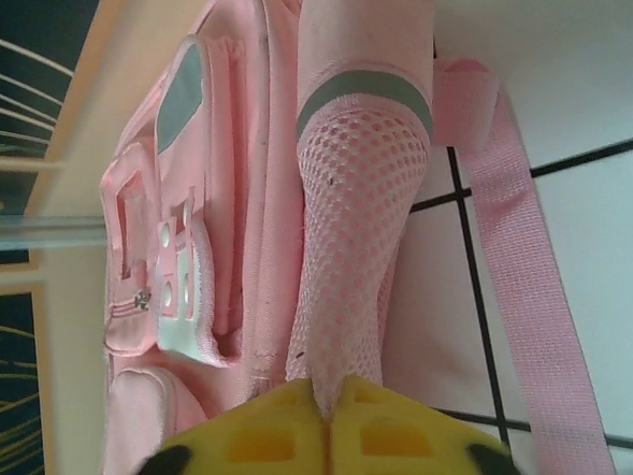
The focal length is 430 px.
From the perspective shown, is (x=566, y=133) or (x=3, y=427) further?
(x=3, y=427)

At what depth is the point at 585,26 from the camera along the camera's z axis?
0.487ft

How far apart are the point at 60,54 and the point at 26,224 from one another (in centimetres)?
46.2

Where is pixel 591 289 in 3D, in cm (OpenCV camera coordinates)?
(9.9, 1.9, 15.0)

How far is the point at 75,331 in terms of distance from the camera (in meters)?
0.657

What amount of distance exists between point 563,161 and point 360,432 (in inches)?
5.36

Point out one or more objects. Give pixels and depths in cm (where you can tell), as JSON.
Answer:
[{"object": "pink mesh side pocket", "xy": [356, 239]}, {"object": "pink strap", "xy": [533, 303], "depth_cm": 16.6}]

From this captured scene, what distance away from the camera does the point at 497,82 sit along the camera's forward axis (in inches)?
6.84

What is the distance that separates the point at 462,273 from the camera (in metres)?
0.191

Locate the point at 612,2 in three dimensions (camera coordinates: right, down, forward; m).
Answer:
(0.099, -0.079, 0.142)

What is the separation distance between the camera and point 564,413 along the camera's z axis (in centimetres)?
15.9

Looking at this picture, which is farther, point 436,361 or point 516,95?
point 436,361

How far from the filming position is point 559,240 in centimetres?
15.8

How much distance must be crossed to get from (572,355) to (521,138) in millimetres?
85

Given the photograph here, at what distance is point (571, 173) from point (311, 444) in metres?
0.141

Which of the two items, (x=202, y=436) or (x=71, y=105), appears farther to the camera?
(x=71, y=105)

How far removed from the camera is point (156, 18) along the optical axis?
236 mm

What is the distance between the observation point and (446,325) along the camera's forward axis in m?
0.198
